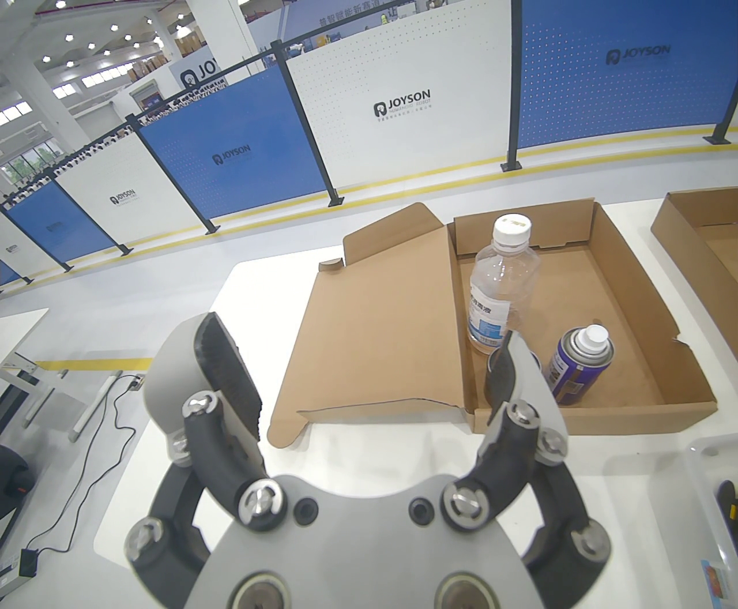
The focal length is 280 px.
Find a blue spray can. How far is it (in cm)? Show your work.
Pixel: (578, 362)
Opposite edges: (557, 345), (597, 378)
Apparent size = √((597 - 557)² + (378 - 345)²) = 52 px
Actual size ≈ 4.5 cm
Depth = focal length × actual size / apparent size = 280 × 4.5 / 52 = 24.2 cm
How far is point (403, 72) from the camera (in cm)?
175.0
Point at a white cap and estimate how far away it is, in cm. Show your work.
Pixel: (512, 230)
Opposite edges: (493, 230), (530, 230)
Apparent size = 530 - 493 = 37 px
Actual size ≈ 3.0 cm
Depth = focal length × actual size / apparent size = 280 × 3.0 / 37 = 22.7 cm
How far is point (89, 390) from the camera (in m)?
1.773
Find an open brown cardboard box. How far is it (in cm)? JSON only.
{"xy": [592, 413], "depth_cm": 23.5}
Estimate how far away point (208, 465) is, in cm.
7.0
